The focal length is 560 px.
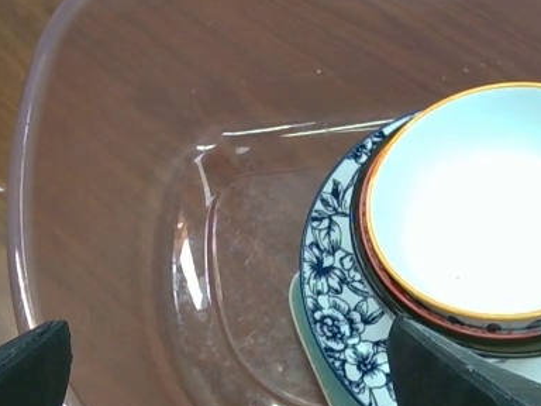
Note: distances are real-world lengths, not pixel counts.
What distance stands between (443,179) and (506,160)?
0.031 metres

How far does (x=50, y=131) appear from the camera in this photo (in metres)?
0.289

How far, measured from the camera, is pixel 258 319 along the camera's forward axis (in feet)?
1.258

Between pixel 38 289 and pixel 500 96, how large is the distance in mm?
227

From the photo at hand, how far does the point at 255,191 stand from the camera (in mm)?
428

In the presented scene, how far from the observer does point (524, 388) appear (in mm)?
95

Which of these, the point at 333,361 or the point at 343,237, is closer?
the point at 333,361

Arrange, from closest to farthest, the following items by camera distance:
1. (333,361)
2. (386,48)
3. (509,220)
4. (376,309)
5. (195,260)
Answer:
1. (509,220)
2. (333,361)
3. (376,309)
4. (195,260)
5. (386,48)

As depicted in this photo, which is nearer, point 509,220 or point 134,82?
point 509,220

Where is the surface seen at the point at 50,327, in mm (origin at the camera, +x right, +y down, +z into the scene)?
(-55, 31, 131)

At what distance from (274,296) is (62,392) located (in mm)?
260

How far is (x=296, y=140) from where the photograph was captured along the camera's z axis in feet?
1.460

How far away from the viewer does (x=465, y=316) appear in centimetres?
22.3

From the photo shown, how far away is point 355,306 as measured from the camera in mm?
314

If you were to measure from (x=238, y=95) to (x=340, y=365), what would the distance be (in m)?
0.260

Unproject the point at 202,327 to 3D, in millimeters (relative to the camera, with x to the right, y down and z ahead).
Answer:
(-48, 88, 384)

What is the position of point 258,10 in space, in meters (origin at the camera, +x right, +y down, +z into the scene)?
(-0.008, -0.119, 0.362)

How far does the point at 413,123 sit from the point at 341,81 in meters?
0.205

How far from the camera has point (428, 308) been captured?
23.7cm

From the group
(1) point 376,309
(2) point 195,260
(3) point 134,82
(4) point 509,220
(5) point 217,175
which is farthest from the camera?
(5) point 217,175

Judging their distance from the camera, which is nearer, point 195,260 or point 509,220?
point 509,220

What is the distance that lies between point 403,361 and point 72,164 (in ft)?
0.778

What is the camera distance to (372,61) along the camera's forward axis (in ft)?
1.549
